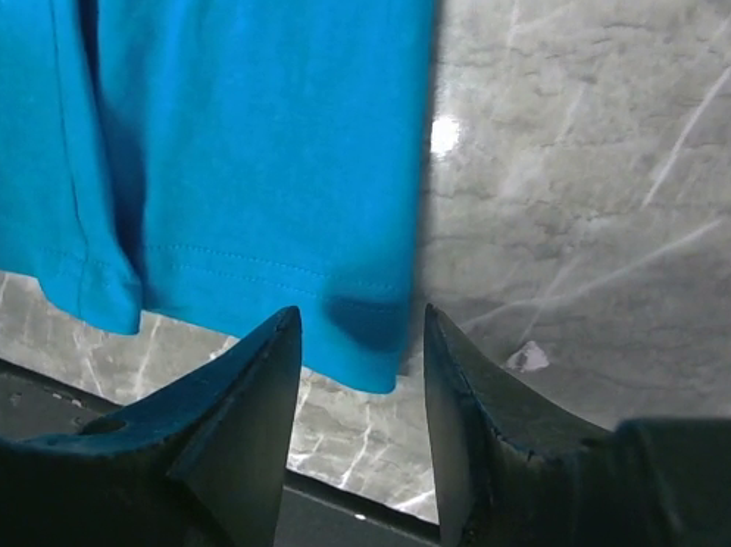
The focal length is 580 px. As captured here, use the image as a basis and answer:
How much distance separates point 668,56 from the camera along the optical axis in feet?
0.361

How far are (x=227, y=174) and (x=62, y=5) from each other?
0.199 feet

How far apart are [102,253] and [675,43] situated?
163 mm

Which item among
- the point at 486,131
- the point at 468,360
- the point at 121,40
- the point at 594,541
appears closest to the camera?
the point at 594,541

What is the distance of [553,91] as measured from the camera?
0.122 metres

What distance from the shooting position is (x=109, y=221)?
0.172 meters

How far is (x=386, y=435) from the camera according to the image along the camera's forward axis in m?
0.185

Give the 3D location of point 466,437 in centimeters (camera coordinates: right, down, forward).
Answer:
(1.3, 2.1, 7.5)

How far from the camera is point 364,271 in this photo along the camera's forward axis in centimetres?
15.2

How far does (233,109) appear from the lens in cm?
15.0

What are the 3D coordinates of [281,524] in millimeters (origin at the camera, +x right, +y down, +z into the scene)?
(-32, 95, 222)

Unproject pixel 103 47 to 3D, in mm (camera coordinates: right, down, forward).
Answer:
(-70, -61, 154)

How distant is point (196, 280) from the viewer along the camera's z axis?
0.177 m

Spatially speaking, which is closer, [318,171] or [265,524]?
[265,524]

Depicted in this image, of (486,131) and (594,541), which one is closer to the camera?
(594,541)

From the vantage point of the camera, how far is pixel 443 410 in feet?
0.338

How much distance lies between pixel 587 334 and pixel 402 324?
47 mm

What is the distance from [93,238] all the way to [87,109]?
0.040 meters

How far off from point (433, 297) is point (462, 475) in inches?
3.15

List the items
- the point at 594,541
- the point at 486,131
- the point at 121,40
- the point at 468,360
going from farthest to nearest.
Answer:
the point at 121,40 → the point at 486,131 → the point at 468,360 → the point at 594,541

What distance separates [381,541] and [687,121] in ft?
0.539

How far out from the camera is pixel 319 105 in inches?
5.46

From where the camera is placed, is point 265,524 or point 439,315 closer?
point 265,524
